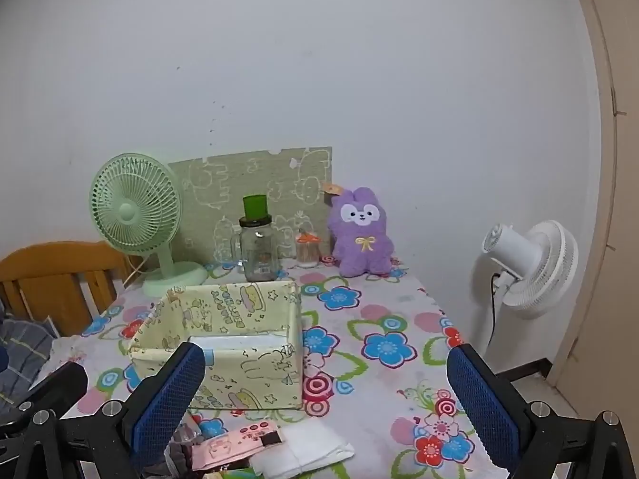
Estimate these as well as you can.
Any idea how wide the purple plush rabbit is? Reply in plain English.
About 11.9 centimetres, judging by the image.
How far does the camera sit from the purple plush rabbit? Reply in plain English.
It's roughly 65.3 centimetres from the lens.
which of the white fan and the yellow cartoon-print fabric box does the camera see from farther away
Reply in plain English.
The white fan is farther.
